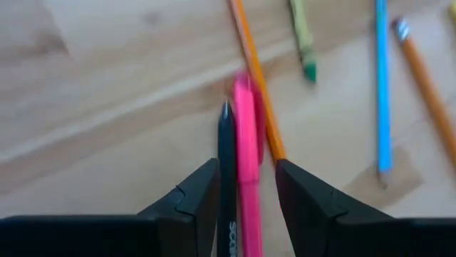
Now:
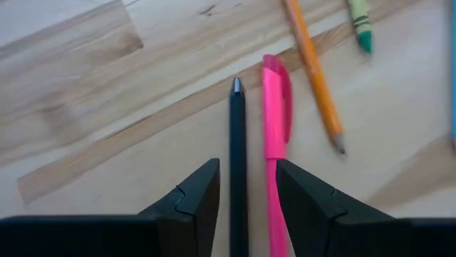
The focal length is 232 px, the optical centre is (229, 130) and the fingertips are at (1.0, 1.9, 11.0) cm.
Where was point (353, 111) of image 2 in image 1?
[299, 140]
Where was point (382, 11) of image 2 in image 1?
[324, 44]
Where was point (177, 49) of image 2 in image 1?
[114, 59]
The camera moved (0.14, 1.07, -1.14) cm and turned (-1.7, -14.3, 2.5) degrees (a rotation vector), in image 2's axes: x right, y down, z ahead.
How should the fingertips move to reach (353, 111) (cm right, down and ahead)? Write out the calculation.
In image 1: (299, 140)
Lens distortion: small
With the camera's turn undone = (299, 140) rotated by (1.7, 14.3, -2.5) degrees = (369, 129)
Parallax in y = 129 - 111 = 18 px
Pixels from centre = 129 - 130 = -1 px
Depth = (focal length · move down - pixels from centre · move ahead) / parallax = (232 · 1.07 - (-1) · (-1.14)) / 18 = (248.24 - 1.14) / 18 = 247.1 / 18 = 13.7 cm
Right of the camera = (x - centre x) · depth / focal length = (353 - 229) · 13.7 / 232 = 7.3 cm
Down from the camera = (y - centre y) · depth / focal length = (111 - 130) · 13.7 / 232 = -1.1 cm
From the fingertips = (right, down, depth) - fingertips = (7.3, -1.1, 13.7) - (1.0, 1.9, 11.0) = (6.3, -3.0, 2.7) cm
If I closed now, would that point be between the fingertips? no
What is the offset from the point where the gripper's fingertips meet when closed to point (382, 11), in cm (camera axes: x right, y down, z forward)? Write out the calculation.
In image 1: (324, 44)
Lens distortion: small, but the shift is too small to rely on once the turn is undone
Estimated depth ≈ 15.4 cm
Right of the camera ≈ 10.3 cm
Down from the camera ≈ -8.0 cm
From the fingertips = (right, down, depth) - fingertips = (10.3, -8.0, 15.4) - (1.0, 1.9, 11.0) = (9.3, -9.9, 4.4) cm
If I closed now, would that point be between the fingertips? no
